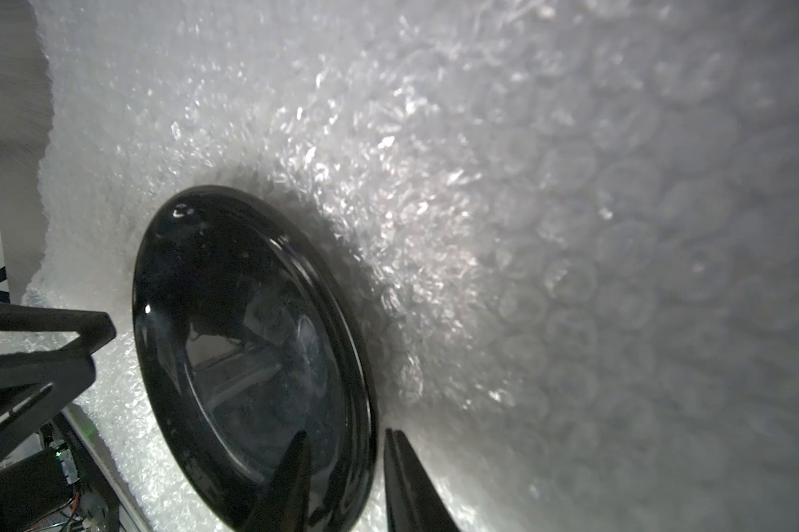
> If the arm reached for the image centre instead of the black plate at [251, 349], which way would it need to shift to reach the black plate at [251, 349], left or right?
Left.
> If the black plate at [251, 349] must leave the photo by the nearest side, which way does it travel, right or left?
Left.
> Would the bubble wrap at [533, 167] be cut away before the middle if you cropped the photo bit by bit from its left side?
No.
> In an upside-down mirrored copy of this picture, flipped only top to bottom, which half holds the part of the bubble wrap at [533, 167]: left or right?
Right.
